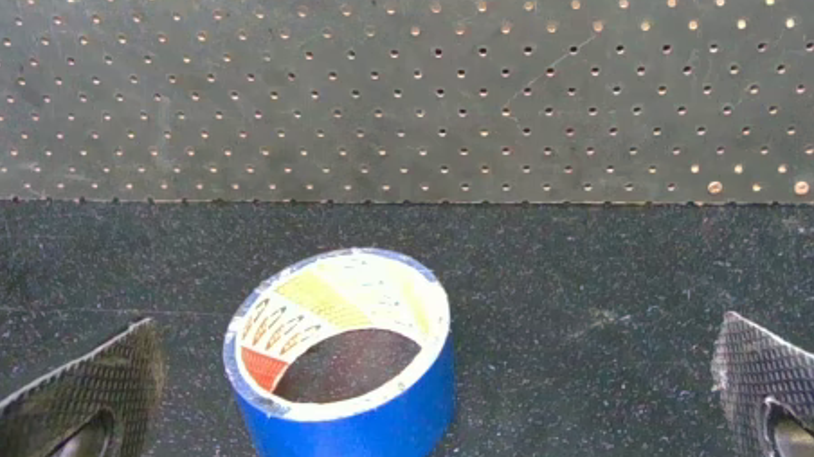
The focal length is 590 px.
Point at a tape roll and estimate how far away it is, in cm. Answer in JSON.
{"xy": [364, 324], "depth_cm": 30.0}
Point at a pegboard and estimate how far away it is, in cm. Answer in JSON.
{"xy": [600, 6], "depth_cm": 31.8}
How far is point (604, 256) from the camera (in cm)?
33.5
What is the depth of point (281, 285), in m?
0.268
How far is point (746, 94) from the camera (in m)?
0.332
